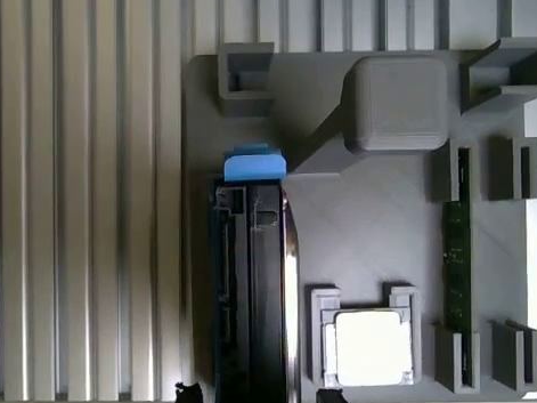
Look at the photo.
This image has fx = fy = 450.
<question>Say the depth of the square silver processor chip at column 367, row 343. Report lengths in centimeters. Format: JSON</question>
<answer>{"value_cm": 25.6}</answer>
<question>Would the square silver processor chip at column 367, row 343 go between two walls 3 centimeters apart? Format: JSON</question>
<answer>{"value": false}</answer>
